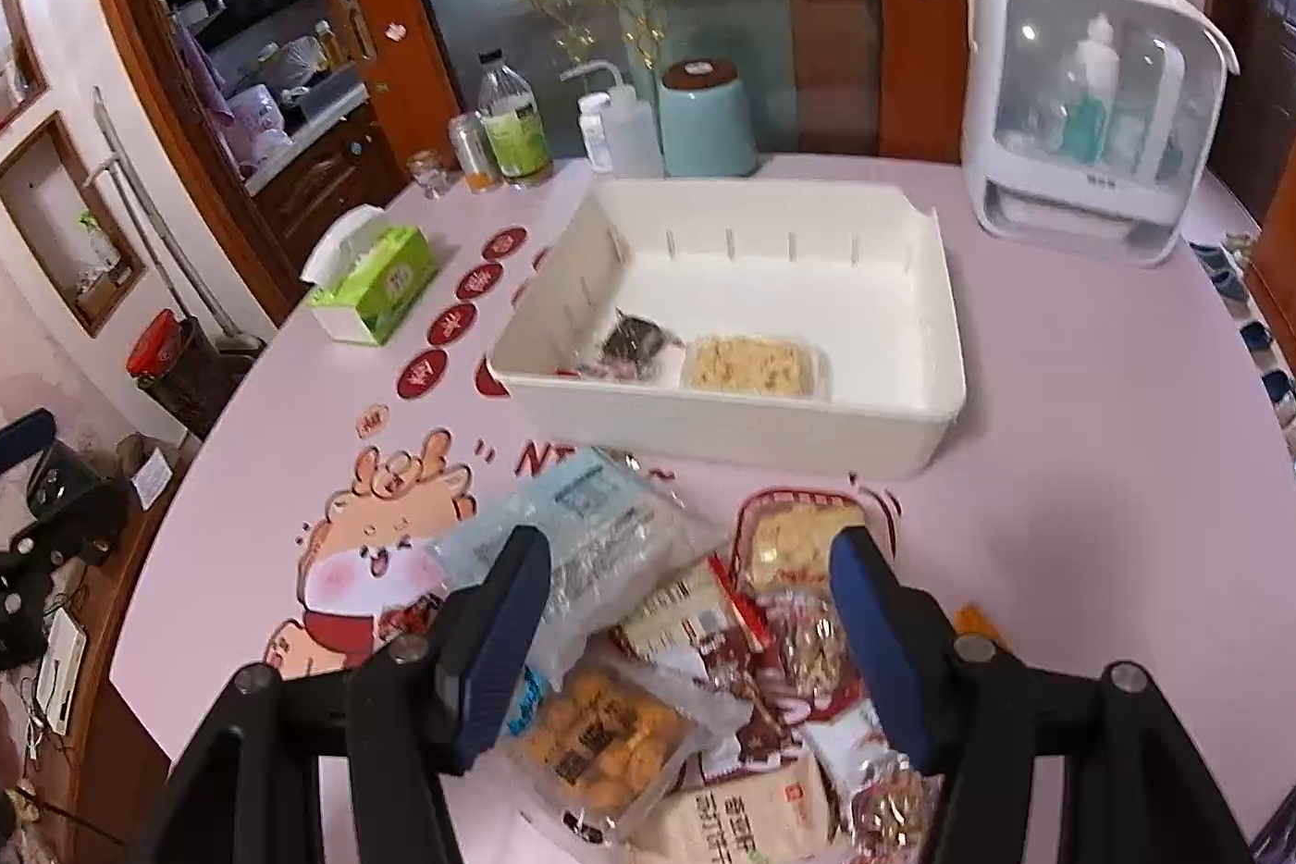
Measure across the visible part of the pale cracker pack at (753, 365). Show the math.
True size: about 9.6 cm
Opposite edges: (687, 360), (815, 371)
Apparent size = sqrt((815 - 687)^2 + (371 - 360)^2) = 128 px
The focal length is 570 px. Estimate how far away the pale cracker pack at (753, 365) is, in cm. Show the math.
Distance from the camera = focal length * true size / apparent size = 570 * 9.6 / 128 = 42.8 cm
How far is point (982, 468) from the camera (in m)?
0.364
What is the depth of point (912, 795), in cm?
21.8
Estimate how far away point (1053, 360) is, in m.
0.413
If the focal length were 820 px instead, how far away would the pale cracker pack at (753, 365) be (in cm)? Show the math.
Distance from the camera = focal length * true size / apparent size = 820 * 9.6 / 128 = 61.5 cm
